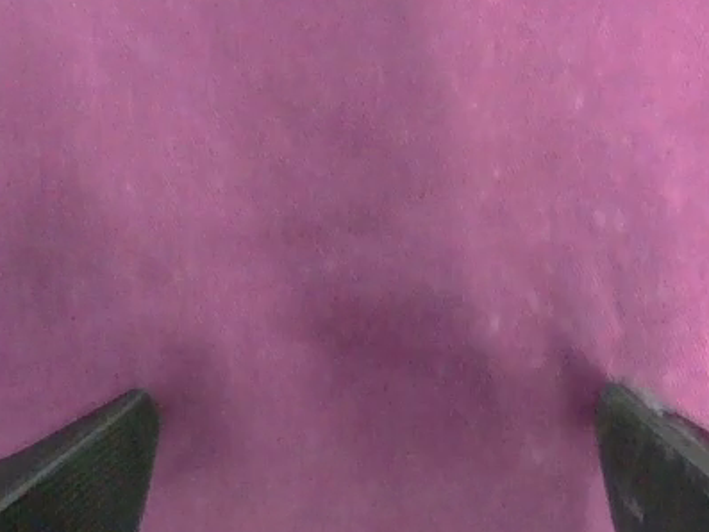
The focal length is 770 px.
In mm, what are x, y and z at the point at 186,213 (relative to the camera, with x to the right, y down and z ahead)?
(-32, -10, 150)

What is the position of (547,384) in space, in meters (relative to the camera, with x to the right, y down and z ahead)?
(0.038, 0.023, 0.149)

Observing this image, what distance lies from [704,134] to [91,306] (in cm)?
12.2

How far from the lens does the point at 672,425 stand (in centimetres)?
11.6

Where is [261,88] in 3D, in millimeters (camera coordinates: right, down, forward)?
(-17, -33, 148)

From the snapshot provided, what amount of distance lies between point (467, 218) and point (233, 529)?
0.077 metres

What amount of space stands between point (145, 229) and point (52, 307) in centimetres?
2.4

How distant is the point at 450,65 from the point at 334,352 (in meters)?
0.059

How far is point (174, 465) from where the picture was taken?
153mm

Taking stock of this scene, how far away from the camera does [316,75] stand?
14.7cm

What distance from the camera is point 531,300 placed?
148mm

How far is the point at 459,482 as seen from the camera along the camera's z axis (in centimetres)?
15.0

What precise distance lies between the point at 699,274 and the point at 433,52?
6.6 cm

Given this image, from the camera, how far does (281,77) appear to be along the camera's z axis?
0.148 metres

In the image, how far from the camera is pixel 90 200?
15.1 centimetres

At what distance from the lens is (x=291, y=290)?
15.0 centimetres

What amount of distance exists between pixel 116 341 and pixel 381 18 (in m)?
0.080

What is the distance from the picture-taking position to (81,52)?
149 mm
